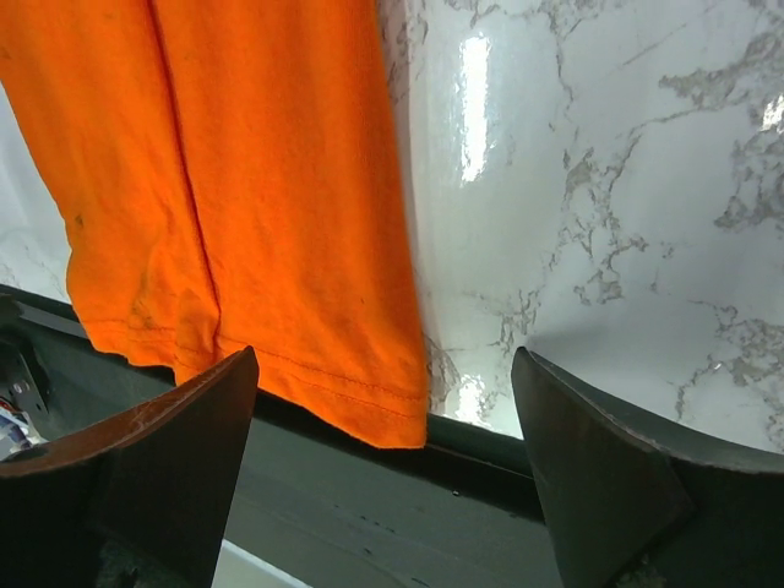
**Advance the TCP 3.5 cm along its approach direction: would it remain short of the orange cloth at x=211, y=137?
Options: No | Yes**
Yes

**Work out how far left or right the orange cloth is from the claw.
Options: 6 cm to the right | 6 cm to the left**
6 cm to the left

